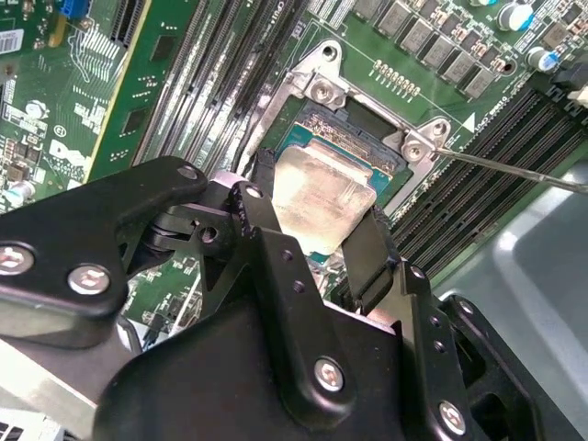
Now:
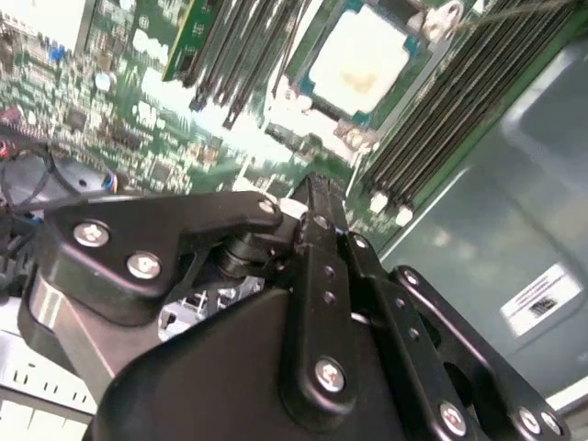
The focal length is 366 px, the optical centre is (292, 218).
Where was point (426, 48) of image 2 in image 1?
[406, 167]
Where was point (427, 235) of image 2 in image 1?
hidden
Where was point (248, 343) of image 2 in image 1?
on the gripper
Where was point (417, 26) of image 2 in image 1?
[395, 145]
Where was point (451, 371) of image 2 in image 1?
on the gripper
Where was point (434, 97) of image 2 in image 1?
[414, 217]
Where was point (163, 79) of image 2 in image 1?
hidden
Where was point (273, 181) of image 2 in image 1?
hidden
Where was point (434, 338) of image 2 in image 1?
on the gripper
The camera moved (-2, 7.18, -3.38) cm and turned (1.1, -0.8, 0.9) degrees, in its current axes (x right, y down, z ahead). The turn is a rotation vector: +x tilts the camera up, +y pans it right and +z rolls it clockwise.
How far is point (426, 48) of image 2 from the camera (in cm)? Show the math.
In image 1: (406, 167)
Lens distortion: small
Without the rotation = (406, 167) rotated by (-1.1, 0.8, -0.9) degrees = (411, 172)
Disparity in y = 172 - 48 = 124 px
Pixels from centre = 172 - 218 = -46 px
Depth = (focal length * move down - pixels from centre * move ahead) / disparity = (366 * 7.18 - (-46) * (-3.38)) / 124 = (2627.88 - 155.48) / 124 = 2472.4 / 124 = 19.9 cm
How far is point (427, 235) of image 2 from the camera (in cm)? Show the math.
In image 1: hidden, so can't triangulate
Depth ~ 23.2 cm
